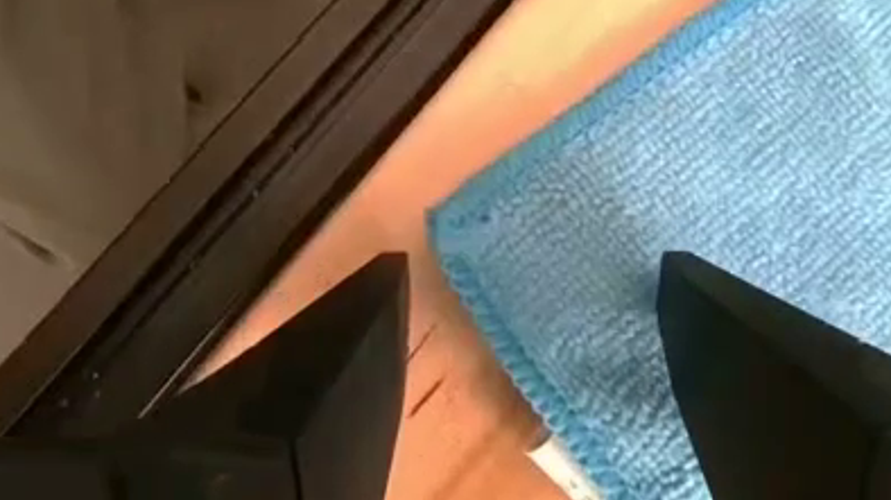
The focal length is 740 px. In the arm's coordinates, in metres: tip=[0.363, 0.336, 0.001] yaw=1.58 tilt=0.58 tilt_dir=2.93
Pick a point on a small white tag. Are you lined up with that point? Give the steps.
Small white tag: pixel (577, 478)
Going straight down, the gripper lands at: (542, 284)
Error right in the image: about 0.005 m
Error up in the image: about -0.027 m
Image right, in the arm's axes = (cos(yaw), sin(yaw)) = (cos(1.58), sin(1.58)) = (-0.009, 1.000)
Image up, in the arm's axes = (-sin(yaw), cos(yaw)) = (-1.000, -0.009)
Move = error right * image right + error up * image up = 0.005 * (-0.009, 1.000) + (-0.027) * (-1.000, -0.009) = (0.027, 0.005) m
New position = tip + move = (0.363, 0.336) + (0.027, 0.005) = (0.390, 0.341) m
Distance to move = sqrt(0.027^2 + 0.005^2) = 0.027 m
Lined up (within 0.02 m)? 0.027 >= 0.02, so no
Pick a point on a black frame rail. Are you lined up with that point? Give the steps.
Black frame rail: pixel (301, 136)
Going straight down, the gripper lands at: (542, 284)
Error right in the image: about -0.037 m
Error up in the image: about 0.021 m
Image right, in the arm's axes = (cos(yaw), sin(yaw)) = (cos(1.58), sin(1.58)) = (-0.009, 1.000)
Image up, in the arm's axes = (-sin(yaw), cos(yaw)) = (-1.000, -0.009)
Move = error right * image right + error up * image up = -0.037 * (-0.009, 1.000) + 0.021 * (-1.000, -0.009) = (-0.021, -0.037) m
New position = tip + move = (0.363, 0.336) + (-0.021, -0.037) = (0.342, 0.299) m
Distance to move = sqrt((-0.021)^2 + (-0.037)^2) = 0.043 m
Lined up (within 0.02 m)? 0.043 >= 0.02, so no
